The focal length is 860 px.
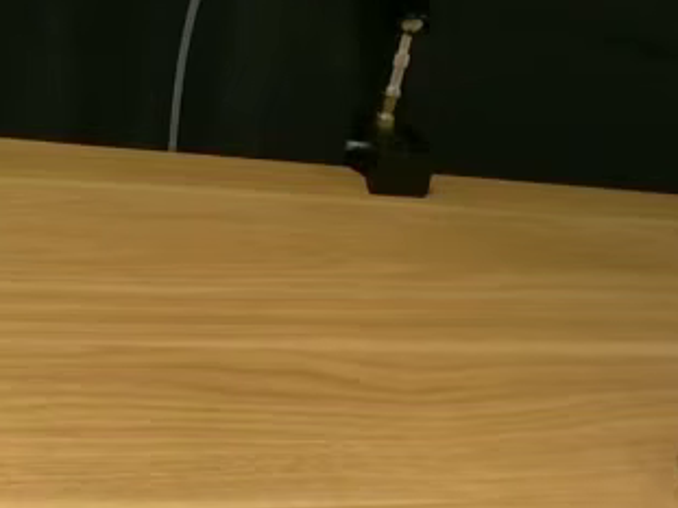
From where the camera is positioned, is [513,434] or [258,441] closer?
[258,441]

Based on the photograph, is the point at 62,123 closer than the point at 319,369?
No

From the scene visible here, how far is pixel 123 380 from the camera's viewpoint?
37.0 centimetres

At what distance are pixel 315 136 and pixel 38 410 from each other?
40.8cm

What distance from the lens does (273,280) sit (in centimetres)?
48.1

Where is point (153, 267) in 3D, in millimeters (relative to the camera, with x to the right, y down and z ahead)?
(-102, 7, 463)

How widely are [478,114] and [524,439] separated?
41.7cm

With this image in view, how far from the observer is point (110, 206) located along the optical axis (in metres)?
0.516

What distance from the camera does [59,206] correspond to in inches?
19.72

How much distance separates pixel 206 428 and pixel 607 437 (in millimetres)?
194

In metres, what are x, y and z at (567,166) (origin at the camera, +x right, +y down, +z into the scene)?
(0.205, -0.078, 0.811)

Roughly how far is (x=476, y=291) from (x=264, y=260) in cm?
12.9

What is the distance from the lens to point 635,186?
84.1 cm

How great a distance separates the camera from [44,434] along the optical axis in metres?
0.326

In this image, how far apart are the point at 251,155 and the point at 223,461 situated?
389mm

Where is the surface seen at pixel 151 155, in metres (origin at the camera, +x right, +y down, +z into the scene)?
(-0.134, -0.070, 0.601)

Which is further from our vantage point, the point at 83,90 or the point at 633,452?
the point at 83,90

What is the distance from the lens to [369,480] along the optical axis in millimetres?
350

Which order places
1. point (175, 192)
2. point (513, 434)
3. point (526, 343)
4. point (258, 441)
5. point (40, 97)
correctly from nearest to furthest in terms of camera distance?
point (258, 441) → point (513, 434) → point (526, 343) → point (175, 192) → point (40, 97)

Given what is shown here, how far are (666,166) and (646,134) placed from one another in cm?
4.3

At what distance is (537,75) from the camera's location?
763mm

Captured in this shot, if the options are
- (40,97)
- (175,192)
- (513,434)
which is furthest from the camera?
(40,97)

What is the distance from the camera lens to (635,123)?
80.9cm
